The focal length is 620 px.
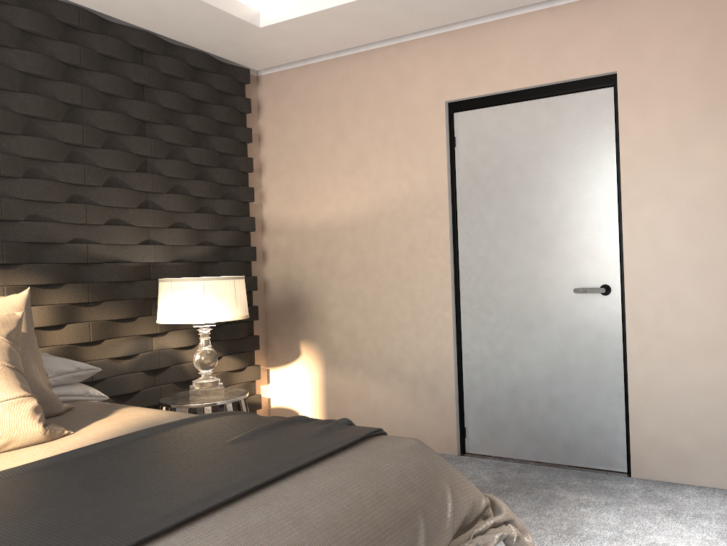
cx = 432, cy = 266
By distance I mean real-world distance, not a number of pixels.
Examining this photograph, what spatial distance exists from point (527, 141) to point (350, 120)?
3.96ft

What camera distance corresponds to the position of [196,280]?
3.11 metres

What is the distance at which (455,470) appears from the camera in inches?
78.6

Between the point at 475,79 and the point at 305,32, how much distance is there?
1.02m

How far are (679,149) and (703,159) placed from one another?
12 centimetres

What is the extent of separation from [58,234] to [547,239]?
2.49 meters

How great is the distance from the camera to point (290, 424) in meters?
2.05

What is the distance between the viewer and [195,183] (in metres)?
3.79

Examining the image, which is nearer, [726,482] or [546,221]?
[726,482]

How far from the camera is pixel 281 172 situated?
4.31 metres

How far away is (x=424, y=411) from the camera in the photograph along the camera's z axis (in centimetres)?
380

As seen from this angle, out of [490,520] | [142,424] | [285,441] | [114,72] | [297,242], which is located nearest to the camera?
[285,441]

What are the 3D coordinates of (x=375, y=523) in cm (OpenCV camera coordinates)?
(-14, 63, 154)

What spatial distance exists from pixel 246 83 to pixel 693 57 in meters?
2.79

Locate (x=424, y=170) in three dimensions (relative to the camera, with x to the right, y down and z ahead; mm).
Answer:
(-48, -578, 3772)

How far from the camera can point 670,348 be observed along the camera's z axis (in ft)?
10.2

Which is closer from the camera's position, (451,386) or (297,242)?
(451,386)

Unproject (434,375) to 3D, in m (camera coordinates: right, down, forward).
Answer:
(0.01, 0.66, 3.76)

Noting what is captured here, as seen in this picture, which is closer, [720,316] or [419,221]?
[720,316]

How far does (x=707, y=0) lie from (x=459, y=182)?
61.8 inches

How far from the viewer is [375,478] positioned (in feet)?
5.56

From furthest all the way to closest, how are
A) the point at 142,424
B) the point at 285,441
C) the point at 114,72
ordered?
the point at 114,72, the point at 142,424, the point at 285,441

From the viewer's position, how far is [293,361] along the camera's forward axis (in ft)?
14.1
